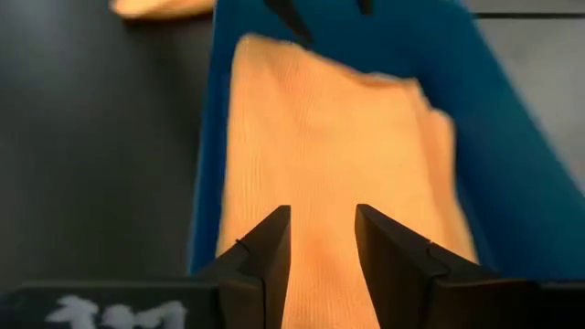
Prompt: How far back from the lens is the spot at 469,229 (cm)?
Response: approx. 19.6 cm

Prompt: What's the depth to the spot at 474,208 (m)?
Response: approx. 0.203 m

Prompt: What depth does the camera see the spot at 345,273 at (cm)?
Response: approx. 15.5 cm

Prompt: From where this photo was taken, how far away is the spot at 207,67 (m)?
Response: approx. 0.262 m

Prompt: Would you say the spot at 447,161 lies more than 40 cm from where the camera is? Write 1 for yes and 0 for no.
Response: 0

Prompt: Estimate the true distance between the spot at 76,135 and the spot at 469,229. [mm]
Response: approx. 285 mm

